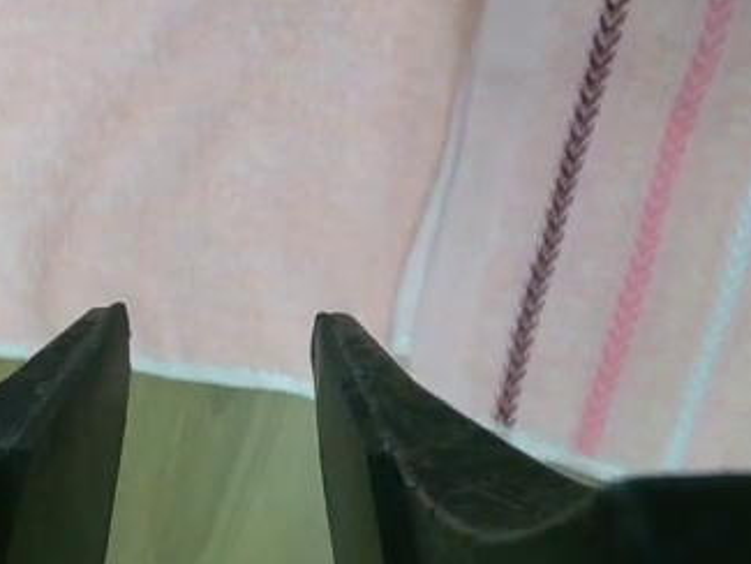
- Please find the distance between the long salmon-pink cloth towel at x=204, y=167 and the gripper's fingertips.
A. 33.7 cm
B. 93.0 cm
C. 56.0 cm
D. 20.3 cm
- D
